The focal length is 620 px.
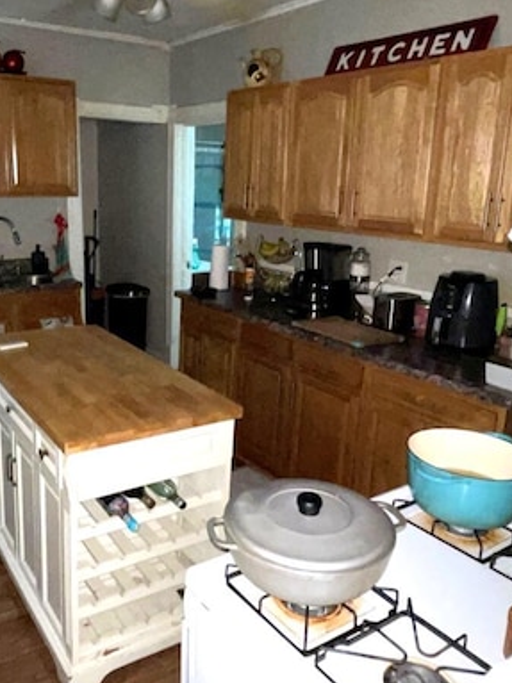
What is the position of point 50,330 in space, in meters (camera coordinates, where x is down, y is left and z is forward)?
(-0.05, 0.92, 2.67)

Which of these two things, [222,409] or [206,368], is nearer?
[222,409]

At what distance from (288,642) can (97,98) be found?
14.1 feet

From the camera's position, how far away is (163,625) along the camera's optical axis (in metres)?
2.12

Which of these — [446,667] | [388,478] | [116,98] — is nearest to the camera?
[446,667]

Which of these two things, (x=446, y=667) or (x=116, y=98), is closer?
(x=446, y=667)

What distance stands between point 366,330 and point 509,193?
95 cm

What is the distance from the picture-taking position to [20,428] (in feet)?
6.76

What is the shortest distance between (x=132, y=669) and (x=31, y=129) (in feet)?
10.5

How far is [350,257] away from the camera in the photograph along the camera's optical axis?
11.3 ft

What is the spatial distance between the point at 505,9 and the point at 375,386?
167 cm

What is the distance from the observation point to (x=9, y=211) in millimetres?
4211

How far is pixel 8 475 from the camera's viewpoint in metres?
2.29

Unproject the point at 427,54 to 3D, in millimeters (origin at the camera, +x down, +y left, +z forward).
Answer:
(-1308, -759, 2888)

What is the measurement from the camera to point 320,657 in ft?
2.95

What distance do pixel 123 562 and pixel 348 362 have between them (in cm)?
132

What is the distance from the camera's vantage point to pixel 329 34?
341 centimetres

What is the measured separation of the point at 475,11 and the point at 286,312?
1.61 metres

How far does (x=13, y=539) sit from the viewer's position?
7.81ft

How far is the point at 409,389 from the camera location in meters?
2.53

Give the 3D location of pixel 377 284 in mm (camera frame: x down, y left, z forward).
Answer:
(-304, -616, 3335)

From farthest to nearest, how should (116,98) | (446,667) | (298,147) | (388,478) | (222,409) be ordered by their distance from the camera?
(116,98)
(298,147)
(388,478)
(222,409)
(446,667)

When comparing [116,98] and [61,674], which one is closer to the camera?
[61,674]
